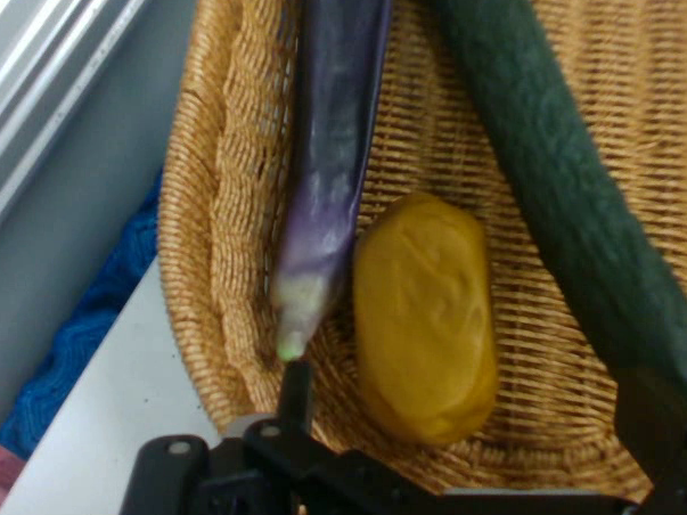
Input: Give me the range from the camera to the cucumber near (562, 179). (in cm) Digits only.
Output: 24.0
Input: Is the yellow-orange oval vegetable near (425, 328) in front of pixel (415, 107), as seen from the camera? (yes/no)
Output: Yes.
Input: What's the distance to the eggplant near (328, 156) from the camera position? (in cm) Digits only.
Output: 27.8
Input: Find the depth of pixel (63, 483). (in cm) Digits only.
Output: 29.1
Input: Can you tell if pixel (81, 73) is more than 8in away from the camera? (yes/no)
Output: Yes.
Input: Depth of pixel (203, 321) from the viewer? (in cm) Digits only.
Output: 22.8
